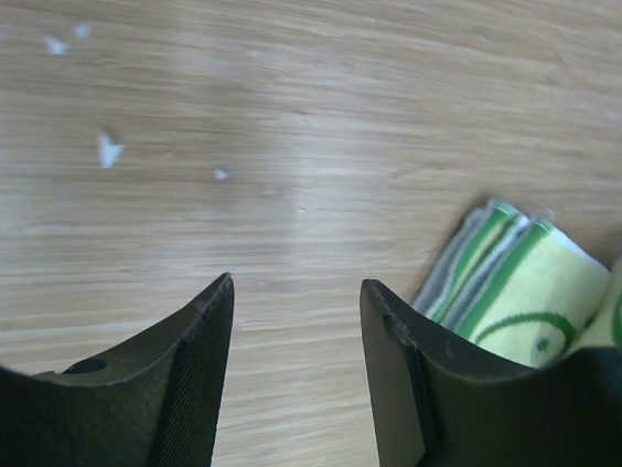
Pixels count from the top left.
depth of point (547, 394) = 43 millimeters
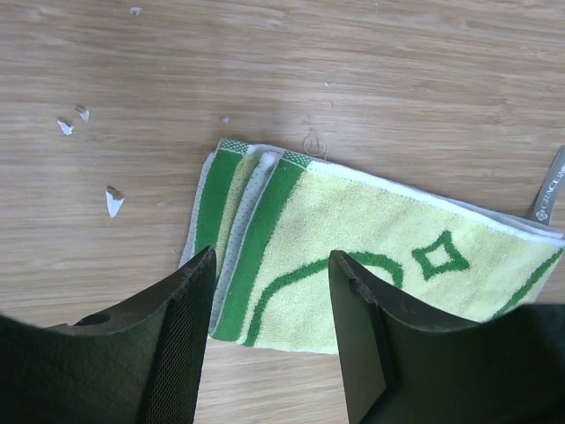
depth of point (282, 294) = 215 millimeters
